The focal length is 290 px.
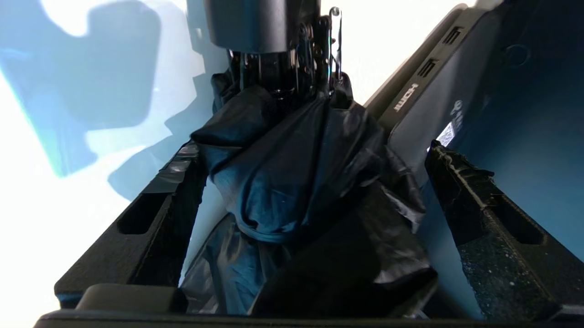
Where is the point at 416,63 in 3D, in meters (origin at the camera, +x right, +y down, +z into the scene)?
(0.079, -0.066, 0.190)

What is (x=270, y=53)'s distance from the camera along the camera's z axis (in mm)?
96

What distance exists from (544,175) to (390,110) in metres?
0.23

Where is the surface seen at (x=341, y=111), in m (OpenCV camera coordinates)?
(0.017, -0.020, 0.109)

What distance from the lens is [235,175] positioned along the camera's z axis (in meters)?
0.11

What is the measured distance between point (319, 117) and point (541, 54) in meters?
0.28

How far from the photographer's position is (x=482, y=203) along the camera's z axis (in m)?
0.09

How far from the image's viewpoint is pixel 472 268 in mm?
92

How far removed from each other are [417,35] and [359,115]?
0.10m

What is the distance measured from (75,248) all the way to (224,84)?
11.1 centimetres

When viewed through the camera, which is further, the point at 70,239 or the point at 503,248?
the point at 70,239

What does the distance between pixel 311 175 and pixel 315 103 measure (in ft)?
0.09

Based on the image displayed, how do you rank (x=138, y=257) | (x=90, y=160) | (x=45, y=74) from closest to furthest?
1. (x=138, y=257)
2. (x=45, y=74)
3. (x=90, y=160)

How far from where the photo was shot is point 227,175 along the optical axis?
11.0cm

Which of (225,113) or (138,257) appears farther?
(225,113)

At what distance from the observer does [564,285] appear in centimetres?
6.4

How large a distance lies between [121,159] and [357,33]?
13.2 cm

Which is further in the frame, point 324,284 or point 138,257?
point 324,284

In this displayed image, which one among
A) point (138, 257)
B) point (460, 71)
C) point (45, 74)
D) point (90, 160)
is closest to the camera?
point (138, 257)

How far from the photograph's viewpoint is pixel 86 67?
0.339 ft

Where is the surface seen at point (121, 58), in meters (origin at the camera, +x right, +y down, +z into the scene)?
(-0.064, -0.039, 0.108)

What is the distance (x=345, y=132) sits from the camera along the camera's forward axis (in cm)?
11.3

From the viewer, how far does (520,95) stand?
0.951 feet
